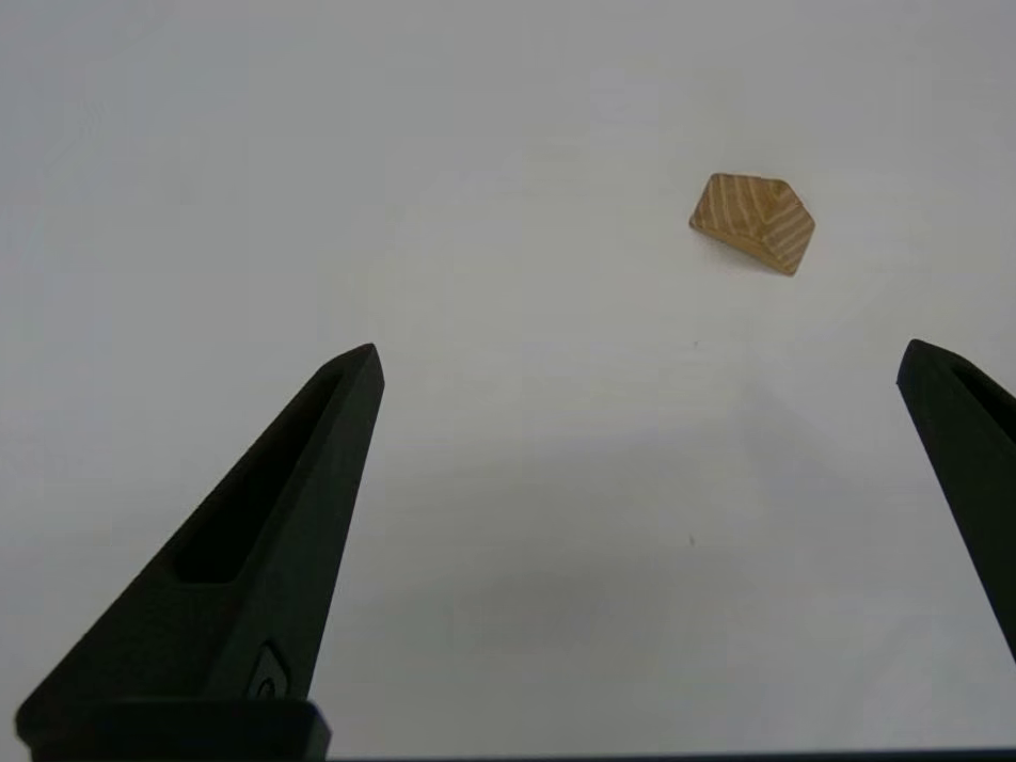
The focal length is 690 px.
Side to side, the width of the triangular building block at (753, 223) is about 3.1 centimetres.
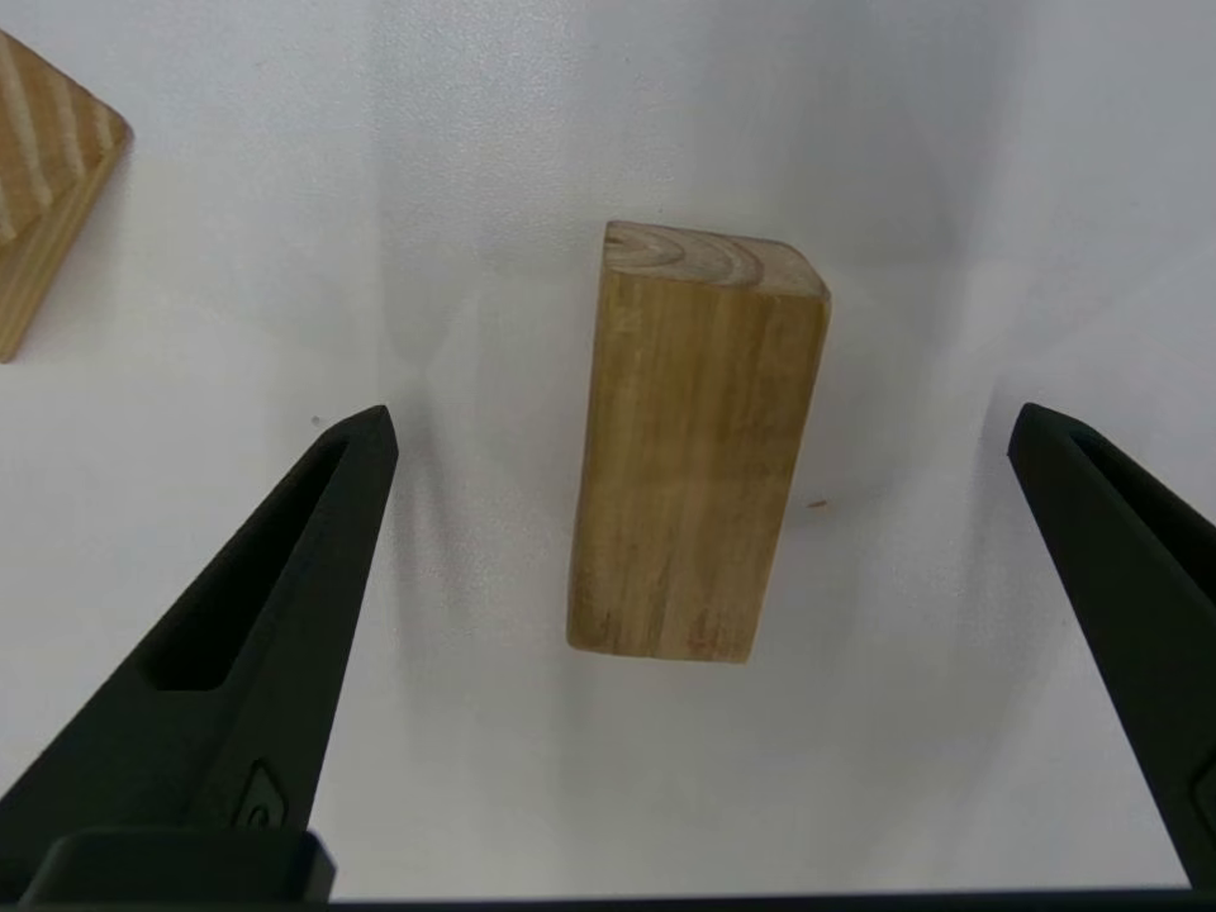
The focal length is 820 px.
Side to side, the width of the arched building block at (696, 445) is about 2.9 centimetres.
